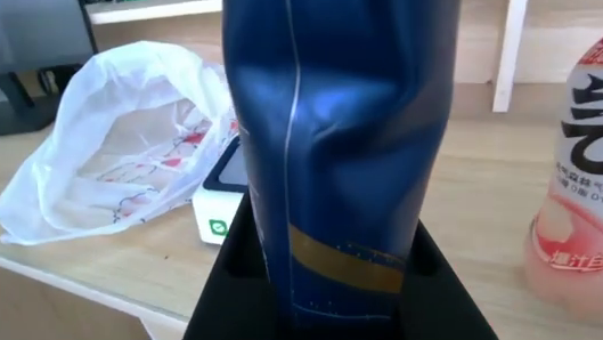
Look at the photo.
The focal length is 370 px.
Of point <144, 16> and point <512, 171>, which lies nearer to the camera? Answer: Point <512, 171>
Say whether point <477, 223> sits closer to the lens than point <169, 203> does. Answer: Yes
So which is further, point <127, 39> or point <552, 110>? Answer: Point <127, 39>
